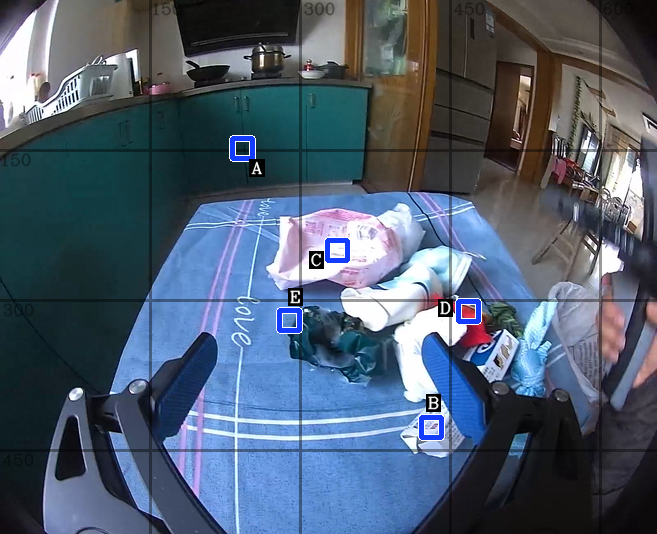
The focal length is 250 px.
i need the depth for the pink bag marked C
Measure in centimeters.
26.2 centimeters
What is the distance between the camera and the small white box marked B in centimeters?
13.5 centimeters
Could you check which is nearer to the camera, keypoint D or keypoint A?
keypoint D
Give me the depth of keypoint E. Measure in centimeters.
25.2 centimeters
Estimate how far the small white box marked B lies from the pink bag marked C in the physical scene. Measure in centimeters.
19.0 centimeters
